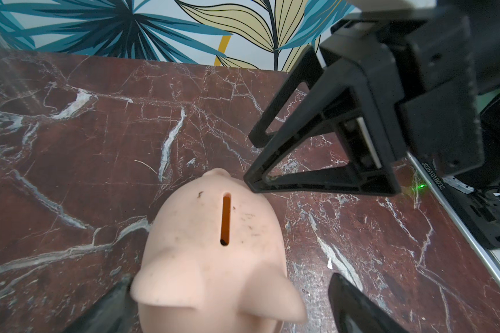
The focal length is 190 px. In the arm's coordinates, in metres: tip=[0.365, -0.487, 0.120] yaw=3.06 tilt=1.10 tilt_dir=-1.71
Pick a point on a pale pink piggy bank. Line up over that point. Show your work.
Pale pink piggy bank: pixel (218, 275)
Spot straight below the gripper: (232, 281)
Gap right in the picture ≈ -0.007 m
Gap up in the picture ≈ 0.002 m
Picture right, in the arm's axes = (cos(yaw), sin(yaw)) = (cos(3.06), sin(3.06)) = (-0.997, 0.082)
Picture up, in the arm's axes = (-sin(yaw), cos(yaw)) = (-0.082, -0.997)
Move = gap right × picture right + gap up × picture up = -0.007 × (-0.997, 0.082) + 0.002 × (-0.082, -0.997) = (0.007, -0.003) m
Goal = tip + move = (0.365, -0.487) + (0.007, -0.003) = (0.372, -0.490) m
Distance to move = √(0.007² + (-0.003)²) = 0.008 m
Already lined up (within 0.02 m)? 0.008 < 0.02, so yes
